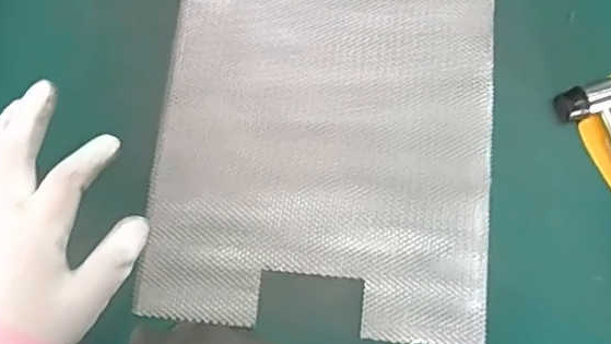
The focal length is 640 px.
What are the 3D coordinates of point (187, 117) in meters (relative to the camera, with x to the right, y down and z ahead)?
(-0.091, -0.042, 0.493)

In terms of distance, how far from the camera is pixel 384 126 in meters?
0.492

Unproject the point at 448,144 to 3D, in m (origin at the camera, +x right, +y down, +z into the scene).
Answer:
(0.109, -0.021, 0.483)

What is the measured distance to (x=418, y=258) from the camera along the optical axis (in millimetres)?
468

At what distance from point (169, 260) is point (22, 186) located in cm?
13.3

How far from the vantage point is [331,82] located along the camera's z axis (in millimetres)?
500

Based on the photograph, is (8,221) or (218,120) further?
(218,120)

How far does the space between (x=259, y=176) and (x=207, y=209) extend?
0.046 metres

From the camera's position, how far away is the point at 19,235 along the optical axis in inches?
14.48

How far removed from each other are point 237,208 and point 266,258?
0.044 m

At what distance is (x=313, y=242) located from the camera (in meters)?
0.477

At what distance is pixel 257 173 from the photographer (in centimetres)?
49.1

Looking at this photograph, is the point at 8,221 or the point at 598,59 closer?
the point at 8,221

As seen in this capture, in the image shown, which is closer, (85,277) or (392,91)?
(85,277)

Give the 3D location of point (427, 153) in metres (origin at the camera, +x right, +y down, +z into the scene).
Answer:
(0.094, -0.014, 0.484)

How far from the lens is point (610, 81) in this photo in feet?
1.562

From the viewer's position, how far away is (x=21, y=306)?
0.367 m

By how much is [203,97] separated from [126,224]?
0.141 metres

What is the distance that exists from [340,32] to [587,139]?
0.208 meters

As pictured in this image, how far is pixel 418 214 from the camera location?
475 mm

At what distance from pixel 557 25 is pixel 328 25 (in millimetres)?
185
